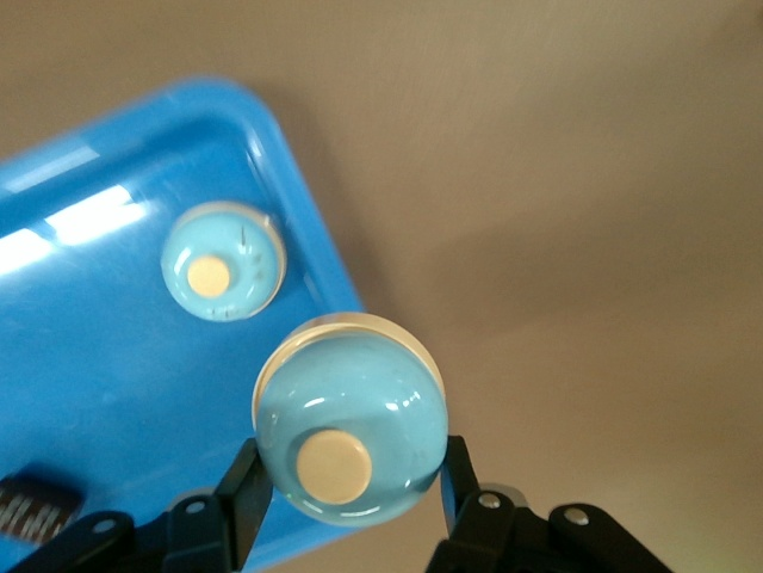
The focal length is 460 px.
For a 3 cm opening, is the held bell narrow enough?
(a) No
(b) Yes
(a)

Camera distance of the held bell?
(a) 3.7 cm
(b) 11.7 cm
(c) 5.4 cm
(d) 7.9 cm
(b)

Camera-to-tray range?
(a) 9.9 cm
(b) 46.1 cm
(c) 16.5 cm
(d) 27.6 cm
(d)

